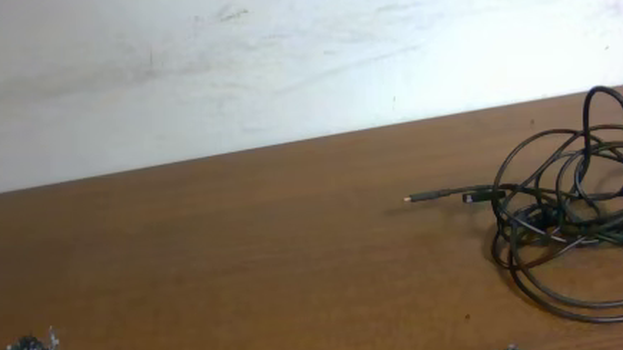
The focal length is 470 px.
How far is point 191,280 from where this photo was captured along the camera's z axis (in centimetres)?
39.7

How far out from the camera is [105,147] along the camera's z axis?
624 millimetres

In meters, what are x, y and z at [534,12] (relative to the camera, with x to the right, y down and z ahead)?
(0.267, -0.194, 0.589)

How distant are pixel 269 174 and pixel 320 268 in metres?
0.199

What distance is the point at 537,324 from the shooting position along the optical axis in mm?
307

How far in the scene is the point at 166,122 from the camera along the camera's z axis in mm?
616

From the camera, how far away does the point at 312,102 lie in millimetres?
619

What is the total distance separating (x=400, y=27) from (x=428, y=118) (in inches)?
4.87

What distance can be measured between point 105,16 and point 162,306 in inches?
14.59

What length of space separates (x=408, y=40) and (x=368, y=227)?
0.275 meters

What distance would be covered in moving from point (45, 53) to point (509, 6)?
56.8 centimetres

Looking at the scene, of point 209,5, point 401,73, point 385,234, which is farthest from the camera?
point 401,73

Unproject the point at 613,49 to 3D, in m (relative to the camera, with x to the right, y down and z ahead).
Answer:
(0.376, -0.155, 0.616)

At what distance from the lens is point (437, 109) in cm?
63.5

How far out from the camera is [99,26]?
557 mm

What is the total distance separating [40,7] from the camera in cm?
54.2

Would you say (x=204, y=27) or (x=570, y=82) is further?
(x=570, y=82)

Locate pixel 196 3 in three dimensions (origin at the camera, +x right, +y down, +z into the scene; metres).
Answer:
(-0.136, -0.202, 0.555)

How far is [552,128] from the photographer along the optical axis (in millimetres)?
557

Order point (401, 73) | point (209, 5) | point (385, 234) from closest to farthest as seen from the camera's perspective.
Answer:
point (385, 234) → point (209, 5) → point (401, 73)

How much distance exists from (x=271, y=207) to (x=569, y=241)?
0.271m

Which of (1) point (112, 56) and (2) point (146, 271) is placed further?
(1) point (112, 56)

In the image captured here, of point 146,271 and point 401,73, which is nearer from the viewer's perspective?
point 146,271
